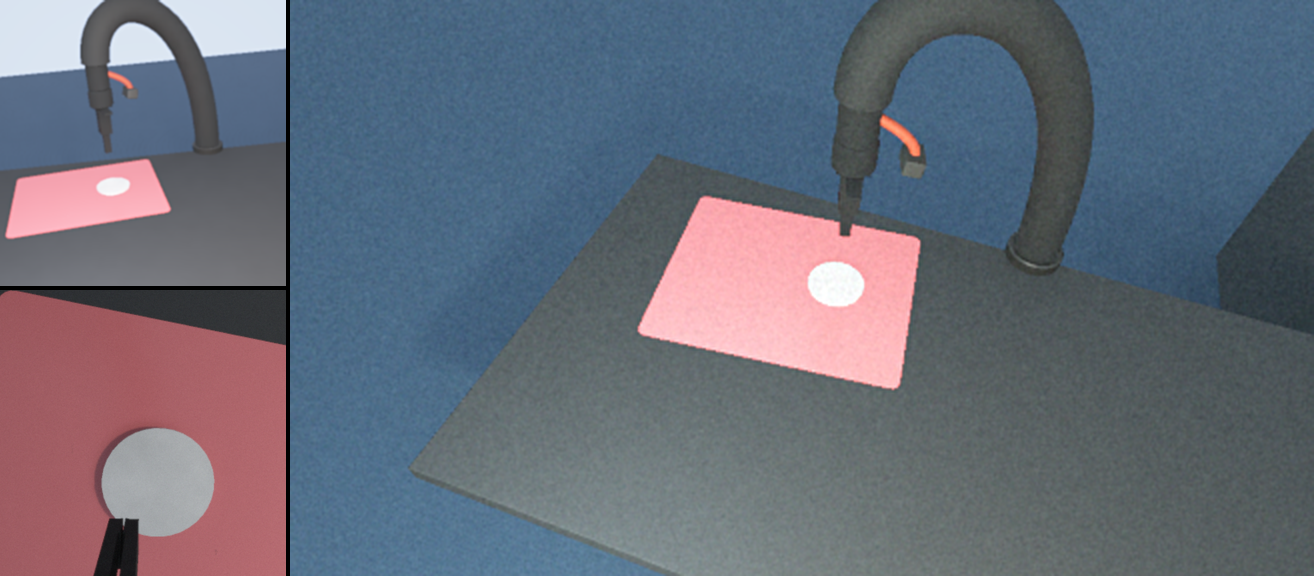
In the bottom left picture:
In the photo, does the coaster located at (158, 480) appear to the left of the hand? no
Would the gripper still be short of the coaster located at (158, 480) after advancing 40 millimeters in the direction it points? yes
